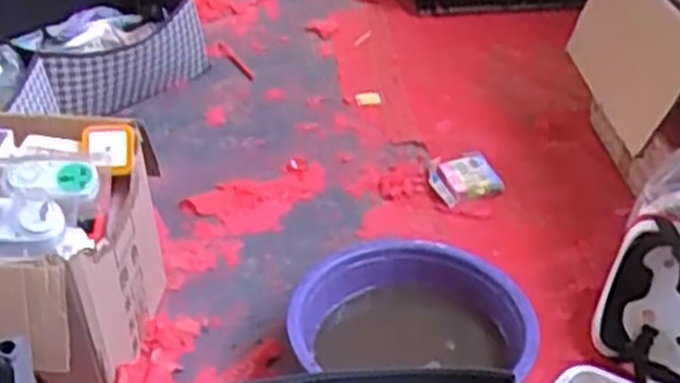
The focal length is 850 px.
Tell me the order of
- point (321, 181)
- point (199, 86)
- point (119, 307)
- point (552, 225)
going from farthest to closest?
point (199, 86), point (321, 181), point (552, 225), point (119, 307)

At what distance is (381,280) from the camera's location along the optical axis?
113.7cm

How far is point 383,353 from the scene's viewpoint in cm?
118.0

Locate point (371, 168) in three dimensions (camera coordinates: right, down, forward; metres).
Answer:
(0.055, -0.041, 1.509)

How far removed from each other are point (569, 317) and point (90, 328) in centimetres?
64.8

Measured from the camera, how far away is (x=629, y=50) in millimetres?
1457

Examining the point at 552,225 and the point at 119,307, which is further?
the point at 552,225

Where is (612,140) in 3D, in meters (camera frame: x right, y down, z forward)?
(0.452, -0.084, 1.442)

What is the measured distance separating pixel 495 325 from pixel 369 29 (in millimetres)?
921

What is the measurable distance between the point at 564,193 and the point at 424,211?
23.7 cm

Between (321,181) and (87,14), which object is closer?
(321,181)

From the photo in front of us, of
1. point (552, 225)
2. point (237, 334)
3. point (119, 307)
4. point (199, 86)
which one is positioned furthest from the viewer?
point (199, 86)

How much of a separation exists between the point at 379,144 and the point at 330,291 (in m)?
0.53

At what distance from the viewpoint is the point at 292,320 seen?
104.7 centimetres

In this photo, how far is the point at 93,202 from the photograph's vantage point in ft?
3.22

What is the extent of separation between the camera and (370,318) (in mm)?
1162

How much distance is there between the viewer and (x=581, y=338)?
3.866 feet

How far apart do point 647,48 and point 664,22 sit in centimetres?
4.9

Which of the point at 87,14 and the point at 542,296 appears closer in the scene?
the point at 542,296

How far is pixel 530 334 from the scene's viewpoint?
1.02m

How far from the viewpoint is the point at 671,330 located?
1113mm

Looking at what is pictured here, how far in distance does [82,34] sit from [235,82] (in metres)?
0.38

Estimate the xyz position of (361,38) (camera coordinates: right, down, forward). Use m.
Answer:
(0.045, -0.324, 1.816)
